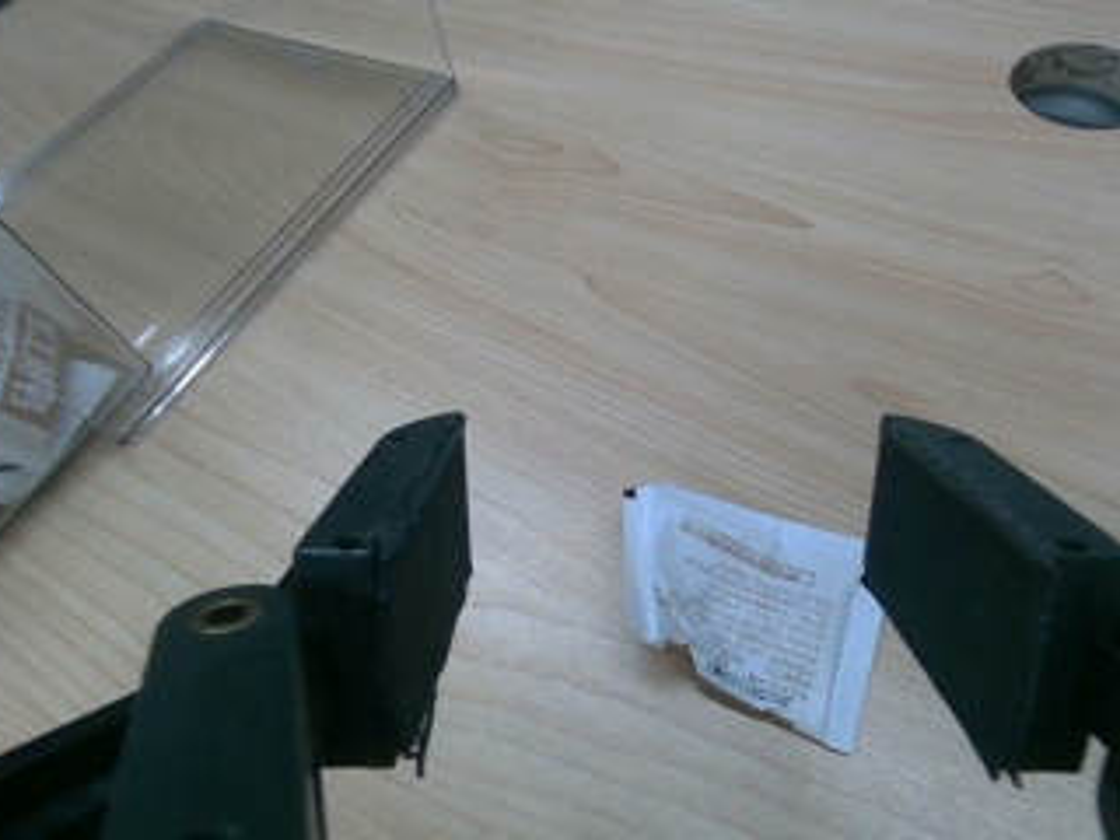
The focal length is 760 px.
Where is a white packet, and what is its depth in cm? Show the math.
Pixel: (747, 593)
Opposite edges: (623, 579), (872, 652)
Span in pixels = sqrt((872 - 623)^2 + (652 - 579)^2) = 259 px
Physical span: about 6.0 cm
Distance = focal length * physical span / span in pixels = 760 * 6.0 / 259 = 17.6 cm
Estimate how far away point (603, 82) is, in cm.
30.2
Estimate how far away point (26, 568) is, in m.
0.214
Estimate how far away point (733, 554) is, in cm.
18.5
